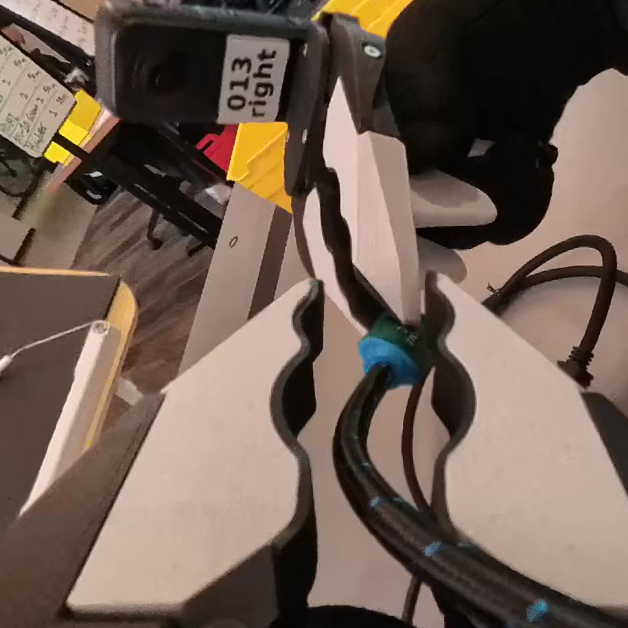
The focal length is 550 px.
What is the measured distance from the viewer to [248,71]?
252 millimetres

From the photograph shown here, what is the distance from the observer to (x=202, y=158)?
5.869 feet

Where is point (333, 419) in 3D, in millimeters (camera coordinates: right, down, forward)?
(22, 94, 481)

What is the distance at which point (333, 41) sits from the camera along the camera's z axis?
216 mm

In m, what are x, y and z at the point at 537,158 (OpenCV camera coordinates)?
(0.097, -0.066, 0.230)

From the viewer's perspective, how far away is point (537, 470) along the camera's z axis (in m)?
0.075

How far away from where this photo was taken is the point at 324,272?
0.205m

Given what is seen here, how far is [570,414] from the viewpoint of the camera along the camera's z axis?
3.32 inches

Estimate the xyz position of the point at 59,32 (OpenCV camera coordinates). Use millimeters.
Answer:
(-598, -675, 1457)

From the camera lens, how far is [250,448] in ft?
0.274

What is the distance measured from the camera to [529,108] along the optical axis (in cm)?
23.2

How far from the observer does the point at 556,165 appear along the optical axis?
1.385 feet
